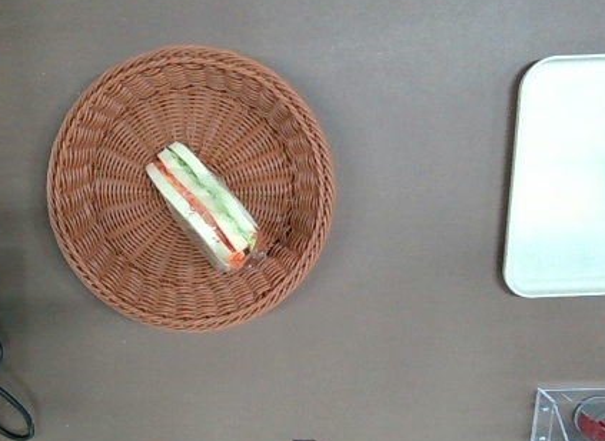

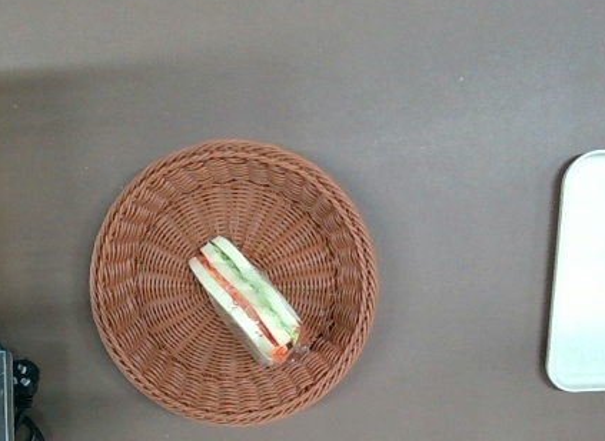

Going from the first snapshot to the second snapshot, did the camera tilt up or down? up
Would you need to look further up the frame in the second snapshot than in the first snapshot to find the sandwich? no
